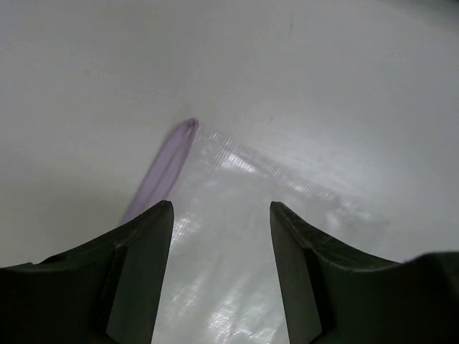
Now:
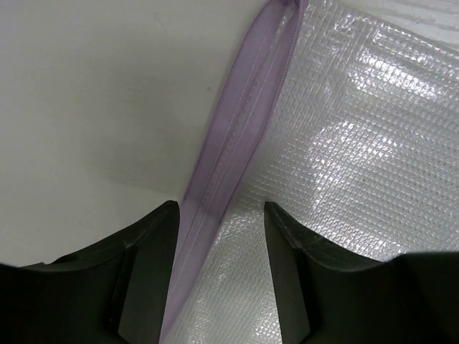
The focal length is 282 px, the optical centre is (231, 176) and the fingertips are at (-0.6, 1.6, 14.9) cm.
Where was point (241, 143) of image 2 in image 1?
[159, 193]
